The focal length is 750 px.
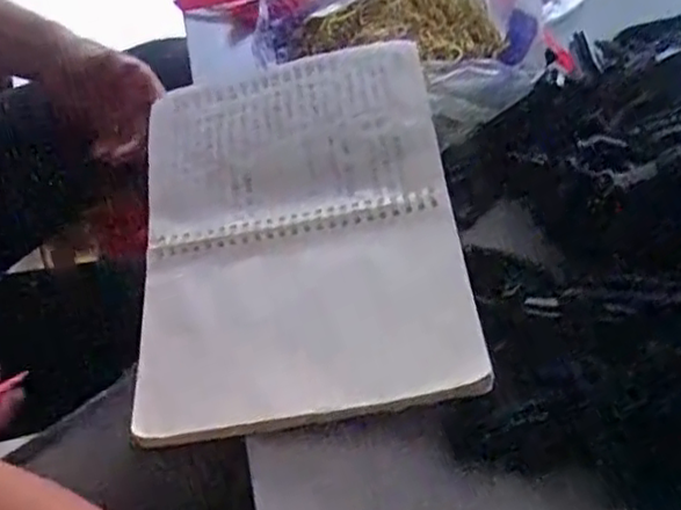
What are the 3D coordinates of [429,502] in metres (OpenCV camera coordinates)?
(0.047, 0.130, 0.397)

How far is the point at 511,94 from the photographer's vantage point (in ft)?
1.806

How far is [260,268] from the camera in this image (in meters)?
0.491

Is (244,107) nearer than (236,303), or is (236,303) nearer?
(236,303)

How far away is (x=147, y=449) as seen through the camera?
424 millimetres

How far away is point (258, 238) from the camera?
49.7 cm

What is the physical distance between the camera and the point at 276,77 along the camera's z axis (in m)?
0.558

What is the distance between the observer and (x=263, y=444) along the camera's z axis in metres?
0.416

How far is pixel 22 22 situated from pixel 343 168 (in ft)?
1.052

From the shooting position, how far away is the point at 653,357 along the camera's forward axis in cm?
40.4

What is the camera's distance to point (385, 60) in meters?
0.542

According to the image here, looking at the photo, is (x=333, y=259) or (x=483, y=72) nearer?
(x=333, y=259)

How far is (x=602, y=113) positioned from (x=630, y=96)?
2.2 cm

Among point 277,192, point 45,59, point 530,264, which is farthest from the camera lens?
point 45,59

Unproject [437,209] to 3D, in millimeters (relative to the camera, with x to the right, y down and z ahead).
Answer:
(62, -29, 483)

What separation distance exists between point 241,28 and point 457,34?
0.196m

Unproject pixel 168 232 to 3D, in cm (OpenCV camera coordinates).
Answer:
(-11.9, -1.6, 51.3)

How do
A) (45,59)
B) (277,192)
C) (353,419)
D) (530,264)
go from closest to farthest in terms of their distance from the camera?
1. (353,419)
2. (530,264)
3. (277,192)
4. (45,59)

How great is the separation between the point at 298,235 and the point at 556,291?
16.7cm

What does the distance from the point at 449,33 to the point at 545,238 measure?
20.4 centimetres

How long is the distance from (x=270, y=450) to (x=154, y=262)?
6.40 inches

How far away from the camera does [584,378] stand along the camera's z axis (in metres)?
0.410

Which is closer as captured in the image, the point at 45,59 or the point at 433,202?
the point at 433,202
